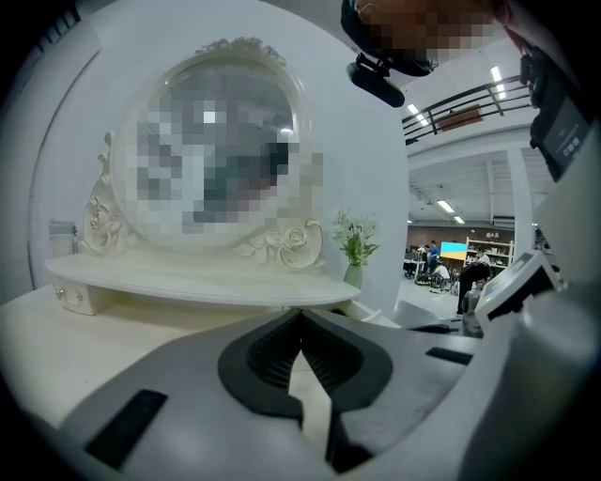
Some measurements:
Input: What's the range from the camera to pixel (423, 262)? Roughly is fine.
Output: Approximately 171 inches.
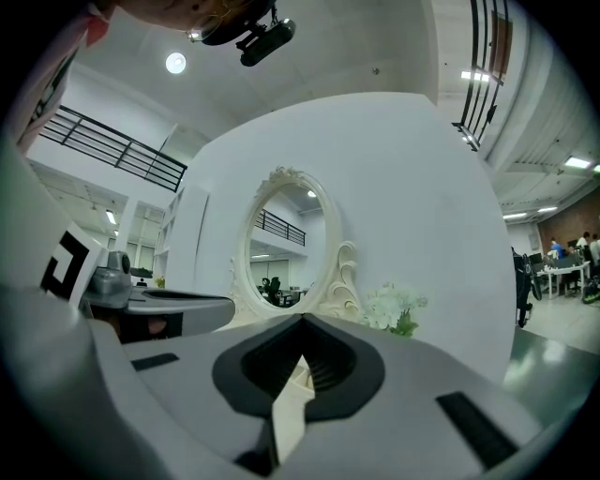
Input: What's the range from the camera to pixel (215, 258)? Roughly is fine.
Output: Approximately 35 inches.
